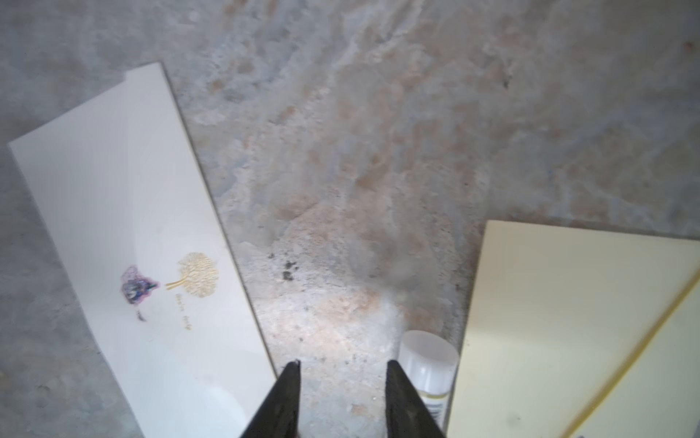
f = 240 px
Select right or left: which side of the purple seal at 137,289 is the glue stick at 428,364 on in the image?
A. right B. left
A
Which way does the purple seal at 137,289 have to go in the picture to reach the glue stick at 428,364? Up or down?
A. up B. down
B
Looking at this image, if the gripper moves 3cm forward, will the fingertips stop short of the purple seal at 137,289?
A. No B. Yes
B
